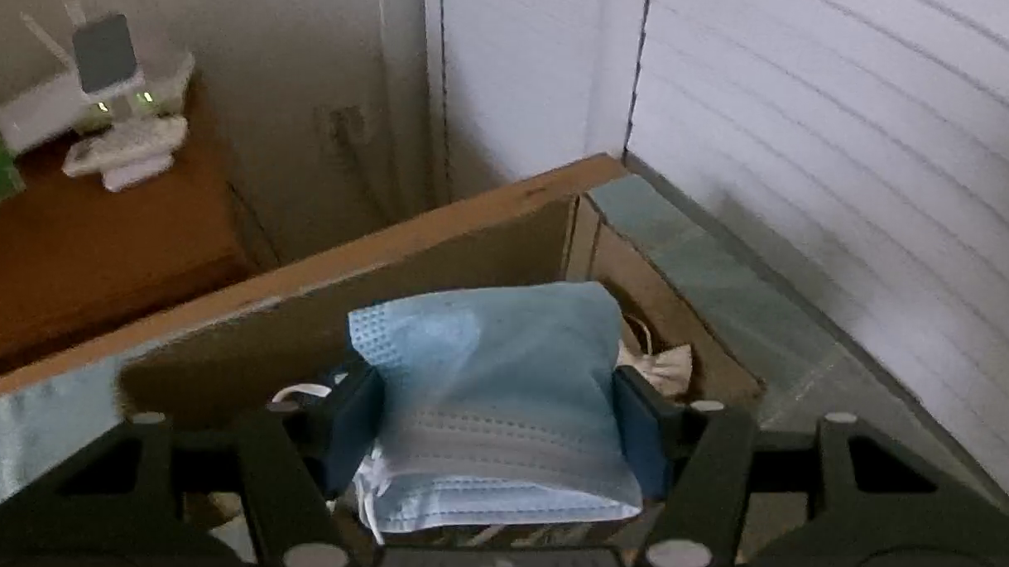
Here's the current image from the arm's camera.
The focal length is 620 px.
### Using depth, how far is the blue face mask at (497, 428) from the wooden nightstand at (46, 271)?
roughly 49.3 cm

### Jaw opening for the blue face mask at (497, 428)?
roughly 4.9 cm

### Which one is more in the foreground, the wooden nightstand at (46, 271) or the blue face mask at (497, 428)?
the blue face mask

